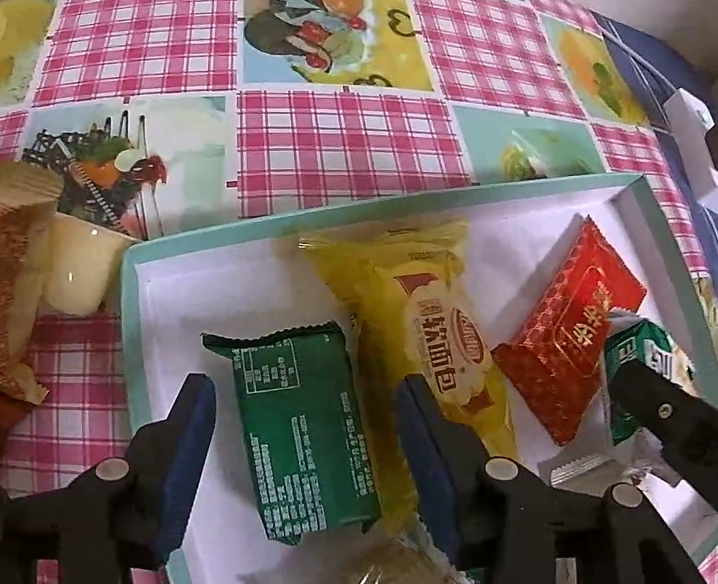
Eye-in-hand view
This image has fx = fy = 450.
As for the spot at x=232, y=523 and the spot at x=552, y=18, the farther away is the spot at x=552, y=18.
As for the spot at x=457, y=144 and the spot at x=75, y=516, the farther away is the spot at x=457, y=144.
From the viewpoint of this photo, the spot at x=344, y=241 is 18.1 cm away.
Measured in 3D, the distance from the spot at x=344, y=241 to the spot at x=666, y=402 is 14.3 cm.
